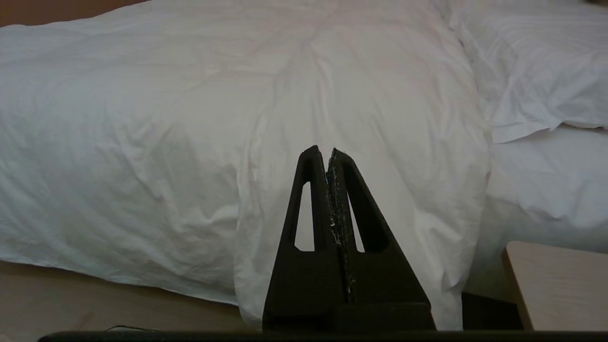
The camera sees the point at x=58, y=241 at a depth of 71 centimeters.
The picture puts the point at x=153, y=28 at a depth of 108 centimeters.
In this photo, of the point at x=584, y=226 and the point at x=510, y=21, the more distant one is the point at x=510, y=21.
